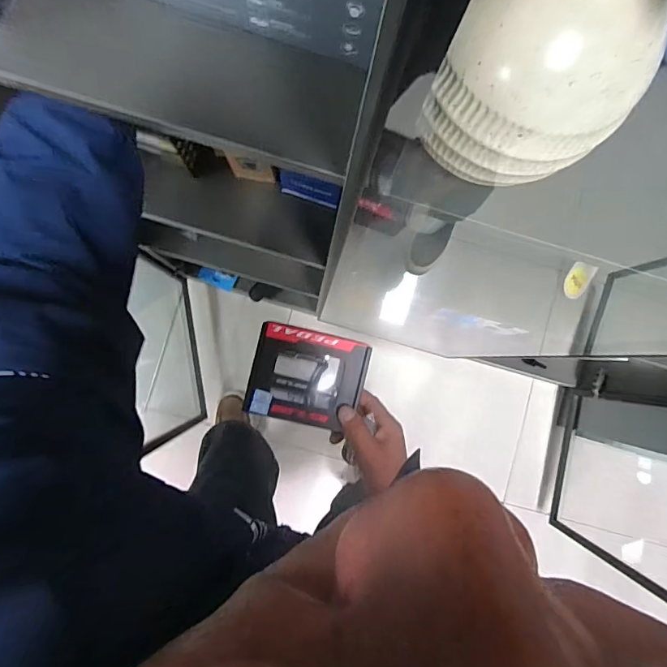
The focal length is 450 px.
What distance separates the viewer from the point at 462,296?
4.354 ft

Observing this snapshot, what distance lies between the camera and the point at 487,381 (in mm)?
1336

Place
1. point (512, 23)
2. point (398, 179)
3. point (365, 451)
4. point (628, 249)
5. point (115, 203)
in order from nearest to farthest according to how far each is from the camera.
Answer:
point (512, 23) → point (115, 203) → point (365, 451) → point (398, 179) → point (628, 249)

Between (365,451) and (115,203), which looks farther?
(365,451)

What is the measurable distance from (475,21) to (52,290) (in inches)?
11.47

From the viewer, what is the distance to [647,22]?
204 millimetres

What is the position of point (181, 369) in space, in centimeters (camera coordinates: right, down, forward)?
(-47.4, 11.3, 141.3)

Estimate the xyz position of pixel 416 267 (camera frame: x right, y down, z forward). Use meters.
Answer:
(0.249, -0.197, 1.346)

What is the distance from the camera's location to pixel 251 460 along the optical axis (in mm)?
851

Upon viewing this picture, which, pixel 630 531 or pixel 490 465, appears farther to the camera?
pixel 630 531

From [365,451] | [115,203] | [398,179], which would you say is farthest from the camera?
[398,179]

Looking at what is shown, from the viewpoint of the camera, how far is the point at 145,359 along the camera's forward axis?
128.8 centimetres

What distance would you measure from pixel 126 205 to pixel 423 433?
116.9 centimetres

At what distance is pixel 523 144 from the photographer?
0.239 m

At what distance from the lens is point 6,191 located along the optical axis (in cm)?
34.1

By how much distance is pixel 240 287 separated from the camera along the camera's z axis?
1254mm

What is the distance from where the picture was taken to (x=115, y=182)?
383 mm

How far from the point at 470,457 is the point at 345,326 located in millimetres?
548

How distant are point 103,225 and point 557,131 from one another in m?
0.337

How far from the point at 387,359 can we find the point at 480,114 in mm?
1170

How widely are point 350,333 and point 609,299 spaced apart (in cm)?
75.9

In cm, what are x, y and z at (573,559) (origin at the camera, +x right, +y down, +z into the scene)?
(66.8, 63.0, 124.2)
